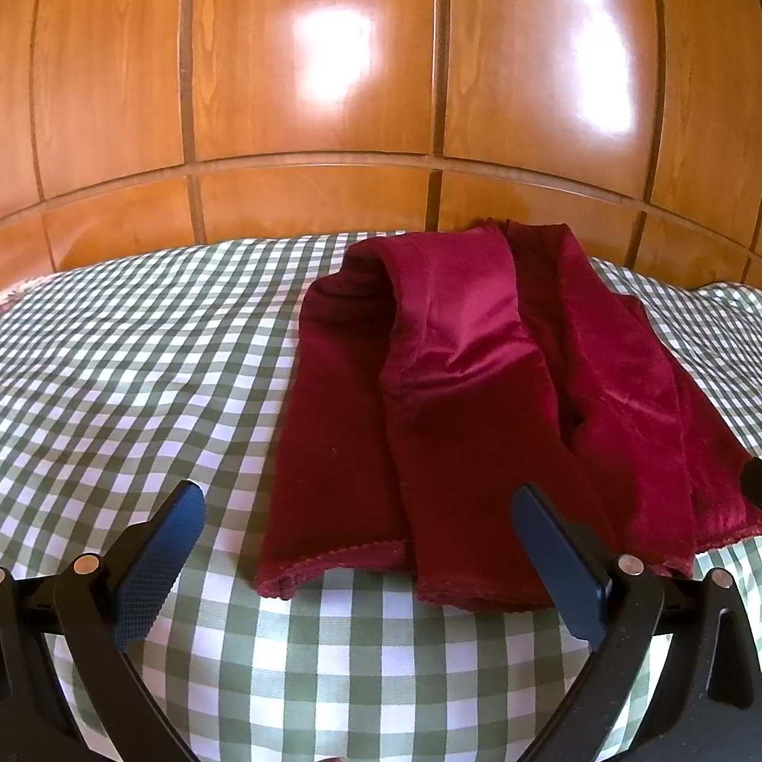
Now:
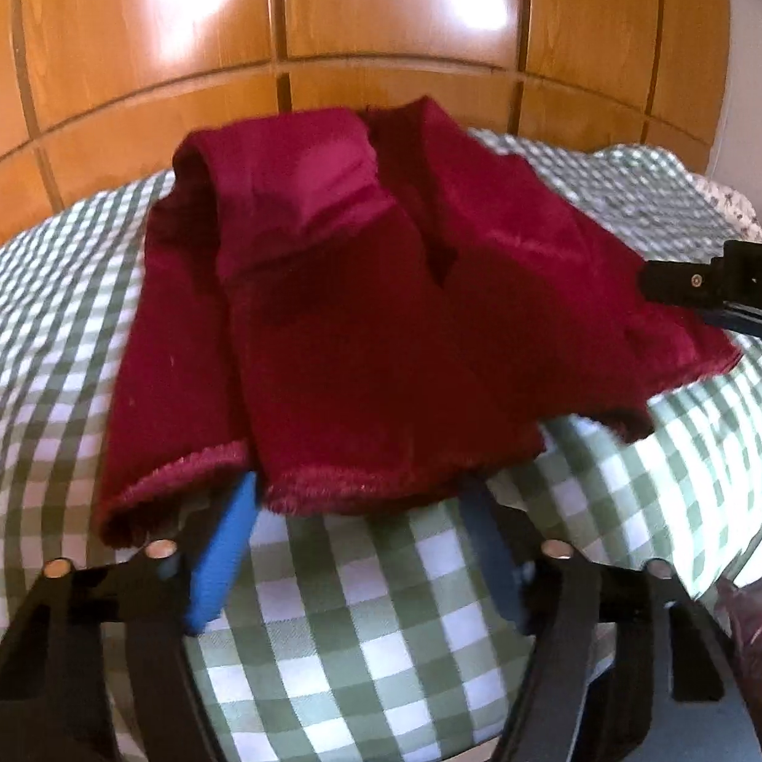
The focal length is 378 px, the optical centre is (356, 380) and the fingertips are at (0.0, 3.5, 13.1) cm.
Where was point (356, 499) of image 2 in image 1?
[480, 600]
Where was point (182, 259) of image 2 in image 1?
[338, 345]
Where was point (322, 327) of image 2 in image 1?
[471, 457]
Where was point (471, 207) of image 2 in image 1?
[593, 358]
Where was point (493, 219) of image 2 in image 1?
[610, 373]
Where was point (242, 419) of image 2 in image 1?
[400, 520]
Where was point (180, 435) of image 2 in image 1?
[343, 521]
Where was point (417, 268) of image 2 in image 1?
[550, 420]
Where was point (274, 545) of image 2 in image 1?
[402, 620]
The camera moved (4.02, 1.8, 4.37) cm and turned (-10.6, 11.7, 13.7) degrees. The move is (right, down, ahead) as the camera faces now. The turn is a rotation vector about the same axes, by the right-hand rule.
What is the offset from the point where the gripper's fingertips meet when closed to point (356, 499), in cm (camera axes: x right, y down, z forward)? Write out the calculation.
Match in image 1: (480, 600)
Lens distortion: too large to triangulate
Depth: about 11.6 cm
Right of the camera = (x - centre x) * depth / focal length = (356 - 356) * 11.6 / 378 = 0.0 cm
Down from the camera = (y - centre y) * depth / focal length = (499 - 380) * 11.6 / 378 = 3.7 cm
Offset = (right, down, depth) - fingertips = (0.0, 3.7, 11.6) - (0.0, 3.5, 13.1) = (0.0, 0.2, -1.5) cm
Between the fingers? yes
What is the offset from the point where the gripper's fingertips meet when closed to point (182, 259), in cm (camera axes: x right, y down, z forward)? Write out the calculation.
Match in image 1: (338, 345)
Lens distortion: too large to triangulate
Depth: about 24.3 cm
Right of the camera: about -12.6 cm
Down from the camera: about -8.8 cm
Offset = (right, down, depth) - fingertips = (-12.6, -8.8, 24.3) - (0.0, 3.5, 13.1) = (-12.6, -12.3, 11.2) cm
Between the fingers? no
